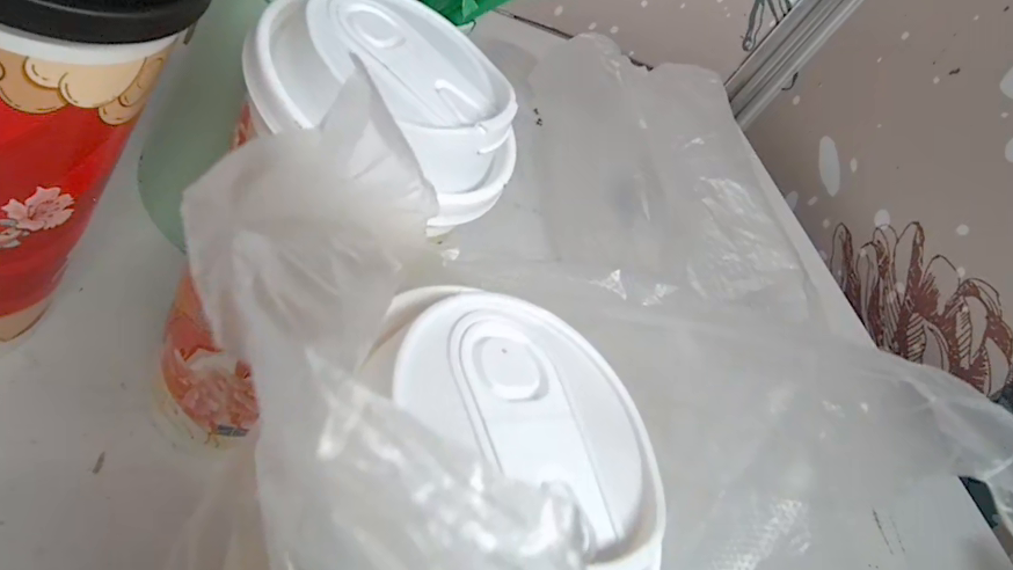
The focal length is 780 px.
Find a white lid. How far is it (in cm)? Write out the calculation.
Pixel: (335, 27)
Endpoints: (263, 13), (513, 170)
Apparent span = sqrt((513 - 263)^2 + (170 - 13)^2) = 295 px
Actual span ≈ 8.6 cm
Depth = focal length * actual span / apparent span = 780 * 8.6 / 295 = 22.7 cm
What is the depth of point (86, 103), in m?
0.216
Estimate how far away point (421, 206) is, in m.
0.204
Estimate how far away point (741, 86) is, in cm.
97.2
